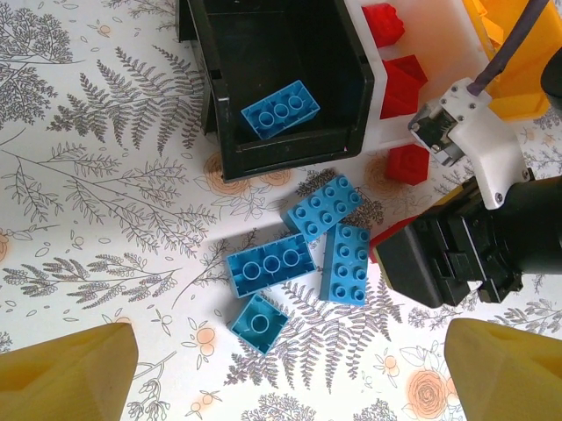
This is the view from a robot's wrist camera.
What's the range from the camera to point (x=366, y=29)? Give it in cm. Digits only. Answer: 26.2
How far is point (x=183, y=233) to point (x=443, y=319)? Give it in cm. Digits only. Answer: 24.3
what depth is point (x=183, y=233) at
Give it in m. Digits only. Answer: 0.265
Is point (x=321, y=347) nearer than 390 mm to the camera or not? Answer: Yes.
